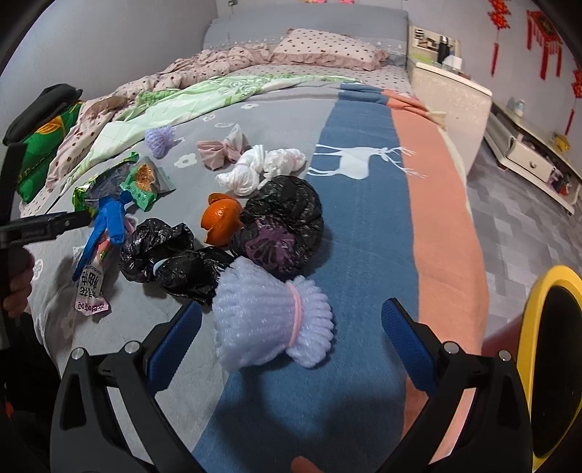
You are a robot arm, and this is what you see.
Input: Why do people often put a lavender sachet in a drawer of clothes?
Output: It keeps the clothes smelling fresh and can help keep moths away.
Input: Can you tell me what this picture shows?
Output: A black gripper reaches over a bed with a striped cover, where crumpled plastic bags and wrappers in many colours are scattered.
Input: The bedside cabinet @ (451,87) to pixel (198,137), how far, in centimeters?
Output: 115.0 cm.
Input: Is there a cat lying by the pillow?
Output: No, there is no cat by the pillow.
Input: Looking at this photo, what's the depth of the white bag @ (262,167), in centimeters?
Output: 27.5 cm.
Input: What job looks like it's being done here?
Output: It looks like crumpled bags and wrappers are being picked up off the bed.
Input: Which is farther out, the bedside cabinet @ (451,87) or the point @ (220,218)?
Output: The bedside cabinet.
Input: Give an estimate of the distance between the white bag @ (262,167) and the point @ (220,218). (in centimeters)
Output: 11.0 cm.
